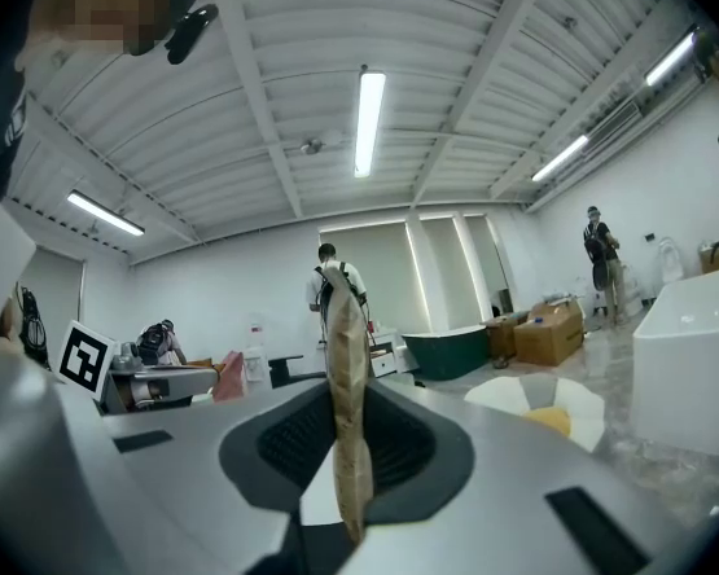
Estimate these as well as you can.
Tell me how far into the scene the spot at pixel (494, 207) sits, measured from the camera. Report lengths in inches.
Approximately 133.5 in

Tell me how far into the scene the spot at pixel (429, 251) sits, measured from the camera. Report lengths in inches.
Approximately 126.1 in

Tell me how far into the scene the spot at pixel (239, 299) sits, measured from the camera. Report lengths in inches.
Approximately 106.4 in

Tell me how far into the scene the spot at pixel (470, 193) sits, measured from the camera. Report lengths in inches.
Approximately 123.8 in

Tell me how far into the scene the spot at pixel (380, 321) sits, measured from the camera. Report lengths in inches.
Approximately 118.6 in

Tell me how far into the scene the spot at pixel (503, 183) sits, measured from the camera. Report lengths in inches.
Approximately 109.6 in

